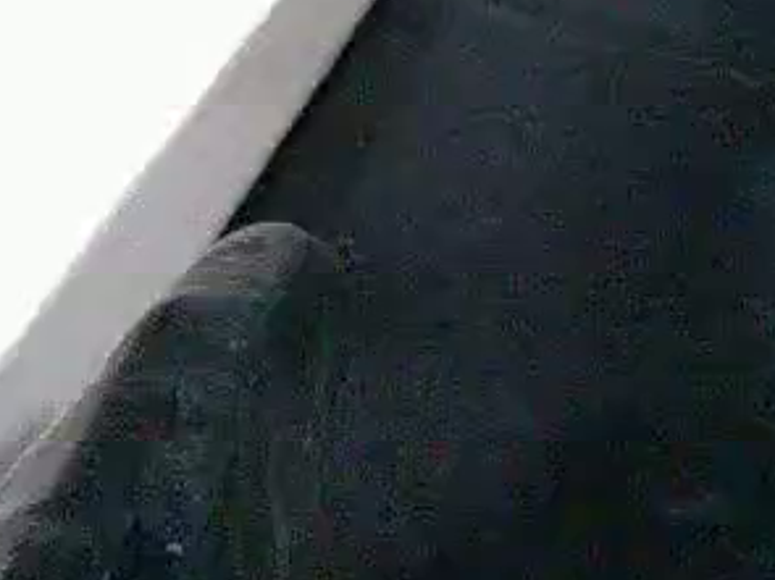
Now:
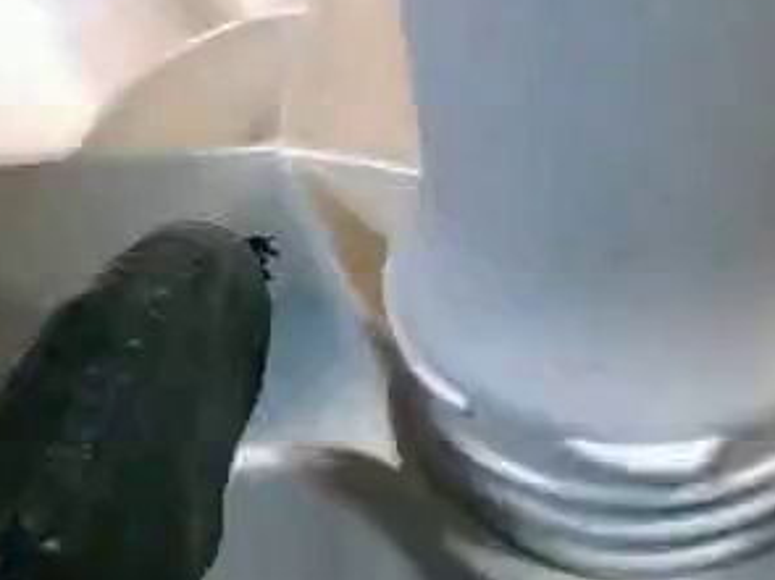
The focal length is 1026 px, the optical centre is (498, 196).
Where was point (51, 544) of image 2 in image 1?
on the gripper
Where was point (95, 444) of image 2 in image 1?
on the gripper
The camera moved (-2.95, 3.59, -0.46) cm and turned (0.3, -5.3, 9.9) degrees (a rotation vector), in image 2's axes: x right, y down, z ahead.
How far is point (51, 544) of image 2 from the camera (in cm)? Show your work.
Match in image 1: it moves with the camera, so can't triangulate
Depth by eye: about 6.2 cm
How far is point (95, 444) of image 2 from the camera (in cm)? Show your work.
Match in image 1: it moves with the camera, so can't triangulate
Depth by eye: about 6.8 cm
